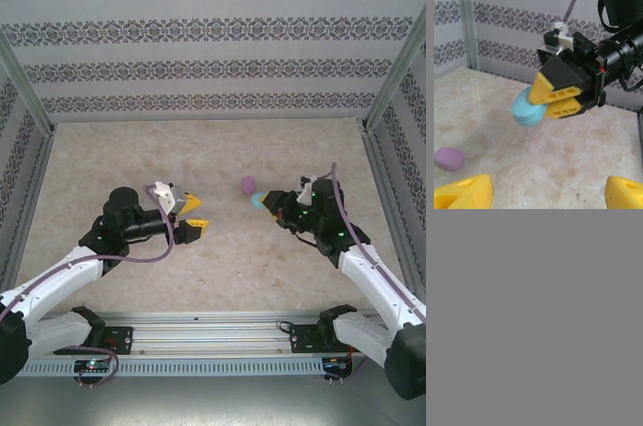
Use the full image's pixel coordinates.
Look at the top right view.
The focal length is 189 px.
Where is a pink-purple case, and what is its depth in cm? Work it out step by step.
Pixel: (448, 159)
Endpoints: (434, 153), (462, 163)
Size in the image = sqrt((462 - 434)**2 + (163 - 153)**2) = 30 px
Actual size ~ 6.2 cm
Depth = focal length * actual size / size in the image = 189 * 6.2 / 30 = 39.1 cm
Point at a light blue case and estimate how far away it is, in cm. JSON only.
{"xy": [526, 110], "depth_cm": 23.5}
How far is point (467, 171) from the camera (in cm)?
37.9
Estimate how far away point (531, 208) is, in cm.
33.2
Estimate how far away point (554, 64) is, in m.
0.235
